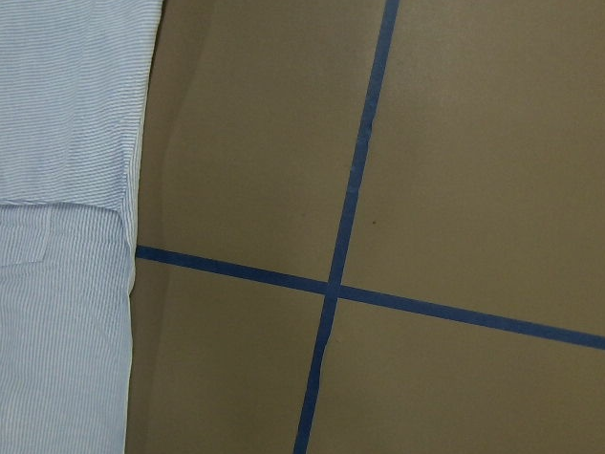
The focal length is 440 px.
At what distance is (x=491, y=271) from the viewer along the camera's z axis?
0.335 m

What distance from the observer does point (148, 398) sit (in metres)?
0.340

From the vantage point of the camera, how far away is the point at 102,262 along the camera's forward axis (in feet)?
1.115

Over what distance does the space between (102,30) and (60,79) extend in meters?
0.051

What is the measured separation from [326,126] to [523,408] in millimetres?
262

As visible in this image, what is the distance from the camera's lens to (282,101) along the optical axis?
13.36 inches

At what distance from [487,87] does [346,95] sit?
10.8 centimetres

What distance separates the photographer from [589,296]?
1.095 ft

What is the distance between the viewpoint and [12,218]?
33.4cm

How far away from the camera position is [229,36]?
34.0cm

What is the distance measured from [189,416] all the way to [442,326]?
0.672 feet

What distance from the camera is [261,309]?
0.339 meters

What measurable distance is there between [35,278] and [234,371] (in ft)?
0.548

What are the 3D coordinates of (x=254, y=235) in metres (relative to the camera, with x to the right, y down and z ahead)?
(-0.037, 0.007, 0.339)

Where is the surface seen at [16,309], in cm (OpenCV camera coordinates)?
(-21.7, 6.2, 33.5)

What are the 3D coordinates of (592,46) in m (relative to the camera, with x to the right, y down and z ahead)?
(0.221, -0.138, 0.334)

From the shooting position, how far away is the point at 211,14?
1.117ft

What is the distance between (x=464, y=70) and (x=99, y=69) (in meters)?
0.275
